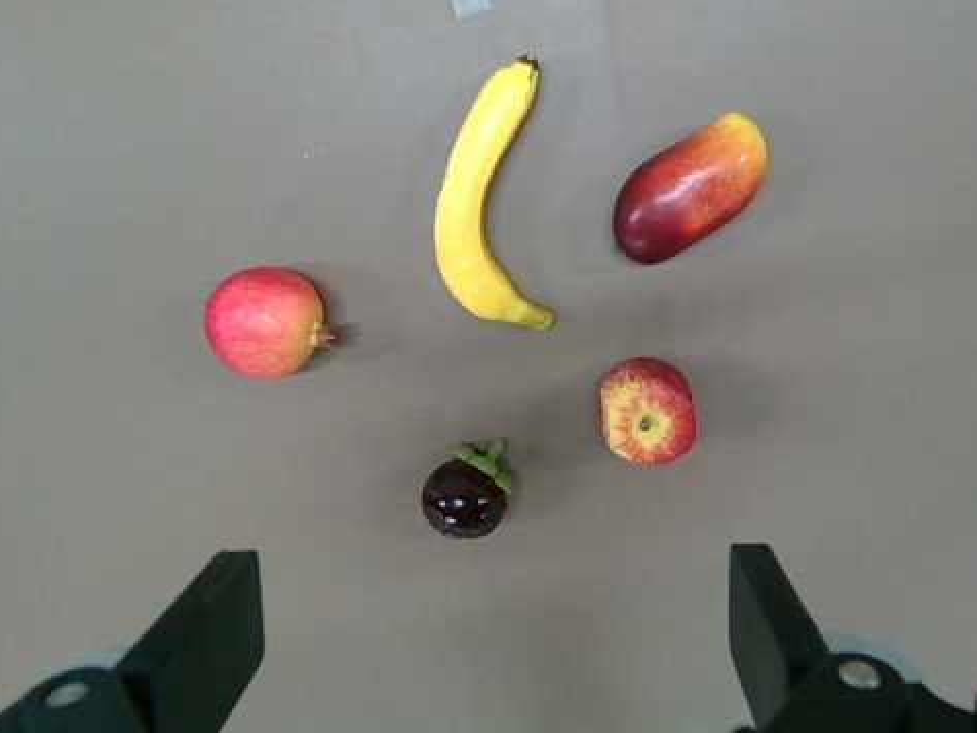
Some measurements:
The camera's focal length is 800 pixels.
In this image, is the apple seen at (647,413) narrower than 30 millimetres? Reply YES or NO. NO
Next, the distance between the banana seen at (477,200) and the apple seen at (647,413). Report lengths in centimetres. 18.3 centimetres
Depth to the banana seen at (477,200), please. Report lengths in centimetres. 54.2 centimetres
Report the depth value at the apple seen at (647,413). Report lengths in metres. 0.528 metres
